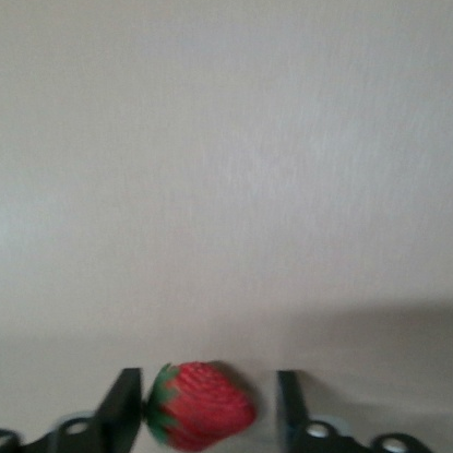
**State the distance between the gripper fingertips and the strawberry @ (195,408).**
About 0.6 in.

